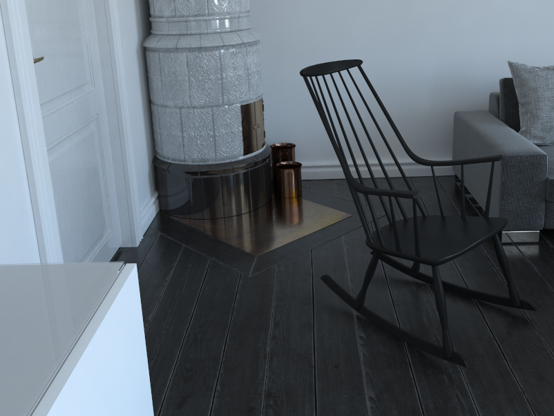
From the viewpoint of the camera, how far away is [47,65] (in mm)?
2371

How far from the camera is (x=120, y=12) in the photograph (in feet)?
10.3

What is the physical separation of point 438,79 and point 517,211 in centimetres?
127

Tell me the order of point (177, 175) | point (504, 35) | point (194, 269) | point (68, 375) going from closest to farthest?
point (68, 375), point (194, 269), point (177, 175), point (504, 35)

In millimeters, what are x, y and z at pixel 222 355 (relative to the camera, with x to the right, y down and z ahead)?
(-207, 557, 2392)

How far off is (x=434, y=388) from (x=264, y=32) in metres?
2.58

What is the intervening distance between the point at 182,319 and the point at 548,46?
2.93 metres

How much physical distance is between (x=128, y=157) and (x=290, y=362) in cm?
146

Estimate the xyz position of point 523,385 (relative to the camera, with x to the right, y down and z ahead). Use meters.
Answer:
(0.83, 0.60, 2.15)

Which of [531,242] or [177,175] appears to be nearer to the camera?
[531,242]

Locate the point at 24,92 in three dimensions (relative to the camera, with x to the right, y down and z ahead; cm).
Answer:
(-85, -39, 201)

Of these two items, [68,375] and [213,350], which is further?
[213,350]

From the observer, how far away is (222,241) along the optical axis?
11.0ft

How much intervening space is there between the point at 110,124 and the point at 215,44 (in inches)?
28.9

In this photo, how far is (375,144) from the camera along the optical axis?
418cm

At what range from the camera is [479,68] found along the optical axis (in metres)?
3.96

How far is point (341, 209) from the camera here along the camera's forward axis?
3713mm

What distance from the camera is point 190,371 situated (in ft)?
7.54

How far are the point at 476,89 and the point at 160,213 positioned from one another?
7.31 ft

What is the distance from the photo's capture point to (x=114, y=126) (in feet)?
10.2

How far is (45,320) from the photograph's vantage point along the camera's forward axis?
974 cm

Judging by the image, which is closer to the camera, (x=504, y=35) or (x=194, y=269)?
(x=194, y=269)

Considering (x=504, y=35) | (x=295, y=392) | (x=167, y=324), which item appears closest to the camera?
(x=295, y=392)
